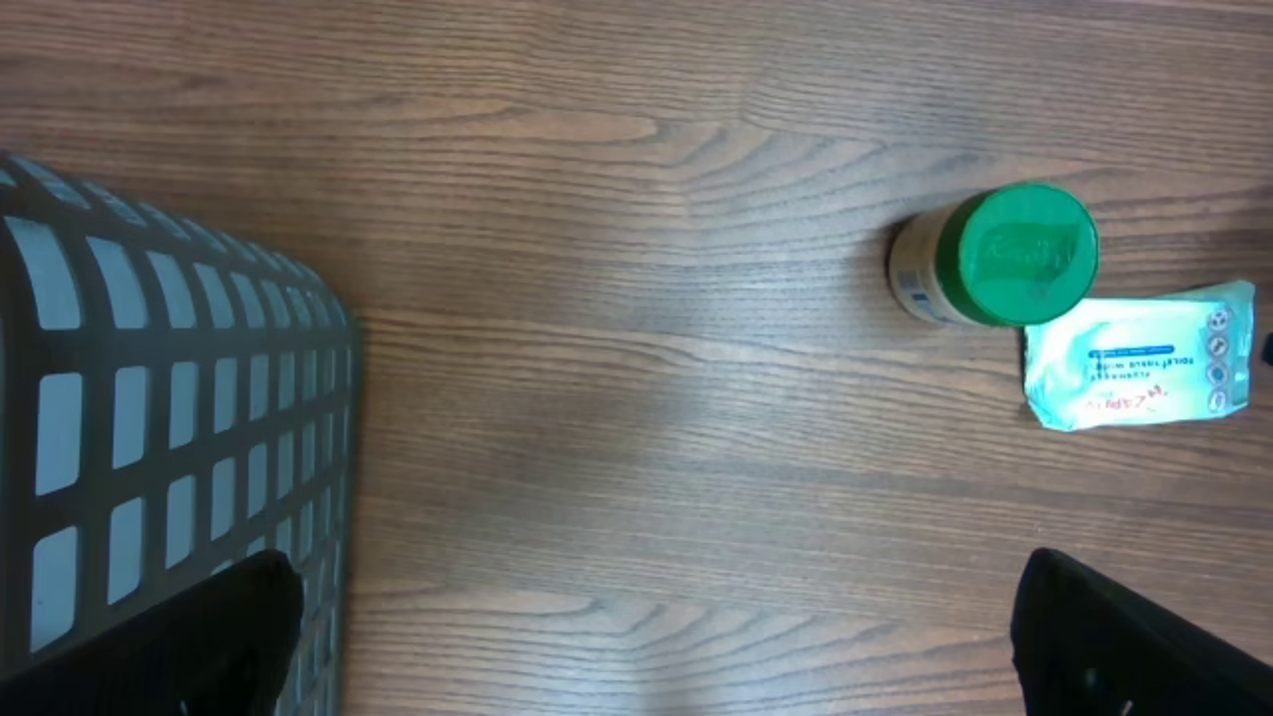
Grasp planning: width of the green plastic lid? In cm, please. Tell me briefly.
roughly 7.0 cm
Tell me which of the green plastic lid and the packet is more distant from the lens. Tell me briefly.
The packet, I'd say.
